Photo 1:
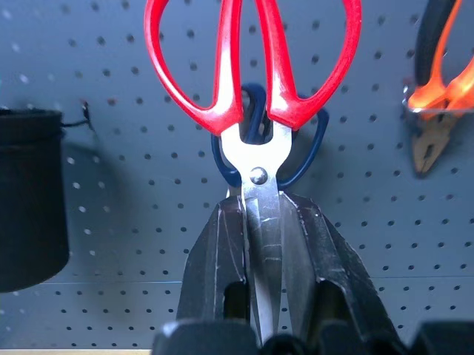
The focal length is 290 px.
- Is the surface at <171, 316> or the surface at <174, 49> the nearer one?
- the surface at <174, 49>
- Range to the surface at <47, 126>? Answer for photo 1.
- approximately 19.1 centimeters
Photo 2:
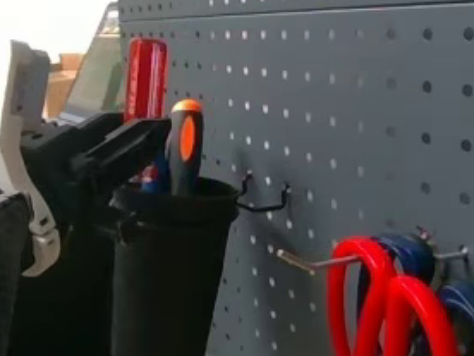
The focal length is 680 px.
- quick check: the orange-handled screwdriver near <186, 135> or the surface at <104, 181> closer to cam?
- the surface at <104, 181>
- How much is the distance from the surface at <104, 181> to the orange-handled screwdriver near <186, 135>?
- approximately 9.3 centimeters
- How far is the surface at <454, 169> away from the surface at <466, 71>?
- approximately 4.3 centimeters
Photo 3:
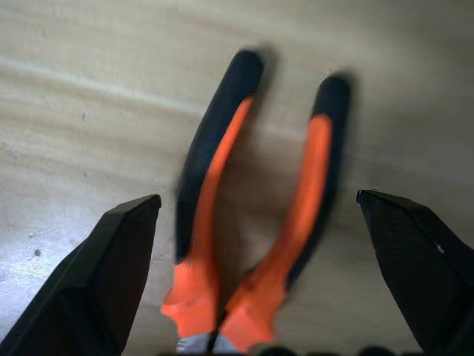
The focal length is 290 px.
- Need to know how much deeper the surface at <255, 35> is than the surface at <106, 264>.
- approximately 4.8 centimeters
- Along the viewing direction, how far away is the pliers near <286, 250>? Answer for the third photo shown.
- approximately 10.4 centimeters
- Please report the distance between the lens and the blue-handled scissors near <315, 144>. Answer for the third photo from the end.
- approximately 20.8 centimeters
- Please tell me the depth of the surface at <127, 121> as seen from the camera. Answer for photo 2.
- approximately 38.3 centimeters
